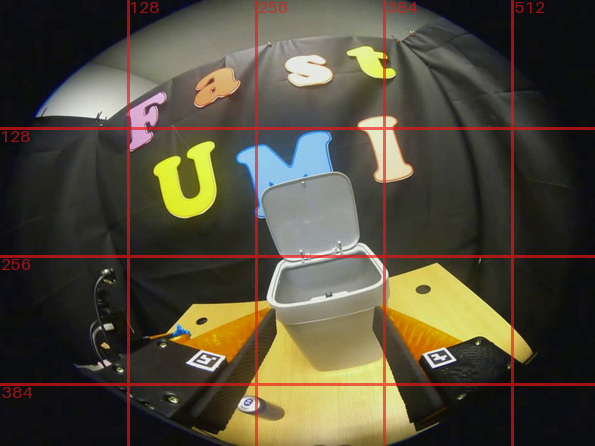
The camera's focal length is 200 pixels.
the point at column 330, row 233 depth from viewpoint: 17.0in
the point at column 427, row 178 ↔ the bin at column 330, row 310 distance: 27.9in
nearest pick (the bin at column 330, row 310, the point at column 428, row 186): The bin at column 330, row 310
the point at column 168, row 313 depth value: 34.5in
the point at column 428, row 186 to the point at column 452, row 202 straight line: 5.3in
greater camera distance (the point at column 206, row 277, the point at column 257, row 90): The point at column 206, row 277
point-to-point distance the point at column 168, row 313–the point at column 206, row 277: 19.7in
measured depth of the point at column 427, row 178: 25.9in
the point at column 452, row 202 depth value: 24.8in
